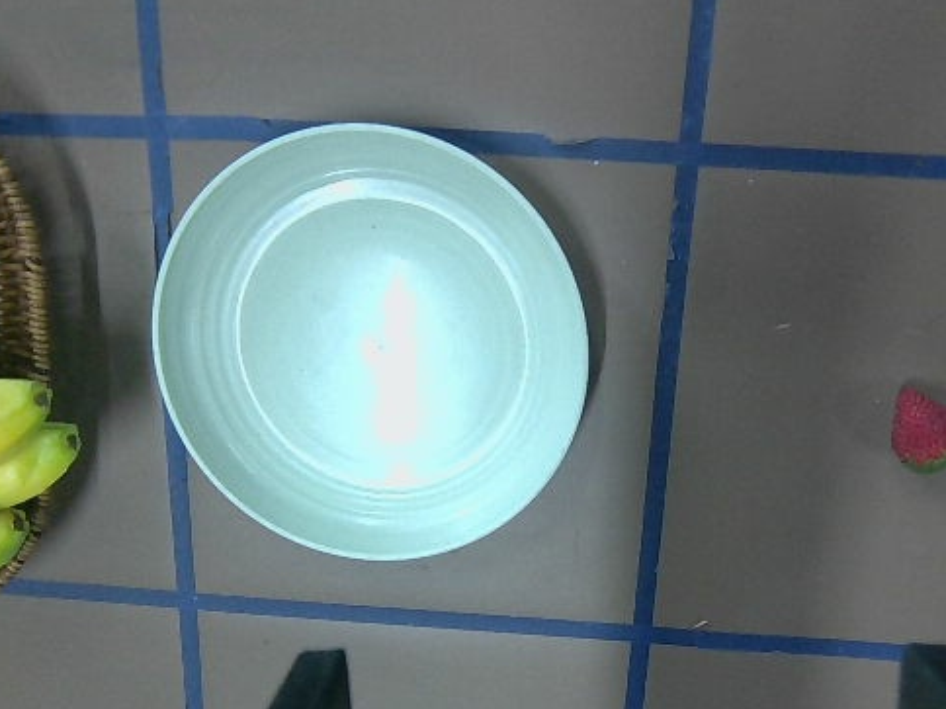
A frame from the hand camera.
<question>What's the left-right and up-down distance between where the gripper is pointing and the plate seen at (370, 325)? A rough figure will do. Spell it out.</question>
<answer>left by one hundred four millimetres; up by thirty-eight millimetres</answer>
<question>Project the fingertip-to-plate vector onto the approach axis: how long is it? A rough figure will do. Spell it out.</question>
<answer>two hundred seventy-six millimetres</answer>
